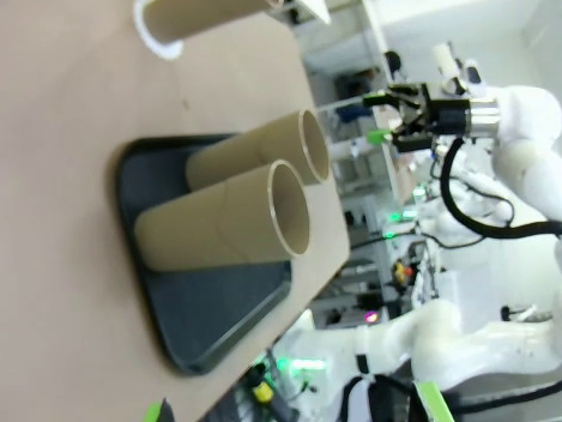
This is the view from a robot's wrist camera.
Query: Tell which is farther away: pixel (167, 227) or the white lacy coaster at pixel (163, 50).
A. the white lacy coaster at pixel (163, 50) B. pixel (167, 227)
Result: A. the white lacy coaster at pixel (163, 50)
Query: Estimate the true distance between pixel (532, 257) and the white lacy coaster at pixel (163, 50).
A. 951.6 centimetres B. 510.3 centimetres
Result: B. 510.3 centimetres
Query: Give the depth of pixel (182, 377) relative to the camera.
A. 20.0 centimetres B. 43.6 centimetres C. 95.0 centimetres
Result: B. 43.6 centimetres
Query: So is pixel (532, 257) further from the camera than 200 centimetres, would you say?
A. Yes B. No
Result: A. Yes
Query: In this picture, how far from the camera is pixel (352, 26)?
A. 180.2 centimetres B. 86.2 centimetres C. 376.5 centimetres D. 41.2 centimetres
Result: C. 376.5 centimetres
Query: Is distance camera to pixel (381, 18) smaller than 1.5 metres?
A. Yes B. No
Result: B. No
